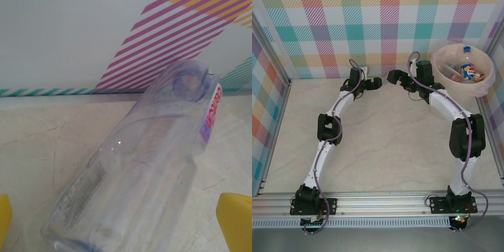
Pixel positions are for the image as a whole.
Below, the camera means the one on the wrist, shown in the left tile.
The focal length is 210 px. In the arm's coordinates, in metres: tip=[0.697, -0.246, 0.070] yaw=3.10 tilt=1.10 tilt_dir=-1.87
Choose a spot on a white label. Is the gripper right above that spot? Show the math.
White label: at (212, 110)
Spot straight below the gripper: (85, 217)
Offset right in the image ≈ 0.063 m
Offset up in the image ≈ 0.061 m
Image right, in the arm's axes = (cos(yaw), sin(yaw)) = (cos(3.10), sin(3.10)) = (-0.999, 0.042)
Image up, in the arm's axes = (-sin(yaw), cos(yaw)) = (-0.042, -0.999)
Move = offset right · image right + offset up · image up = 0.063 · (-0.999, 0.042) + 0.061 · (-0.042, -0.999) = (-0.065, -0.058) m
New position = tip + move = (0.697, -0.246) + (-0.065, -0.058) = (0.632, -0.304) m
Distance to move = √((-0.065)² + (-0.058)²) = 0.087 m
Lined up (within 0.02 m)? 0.087 ≥ 0.02, so no
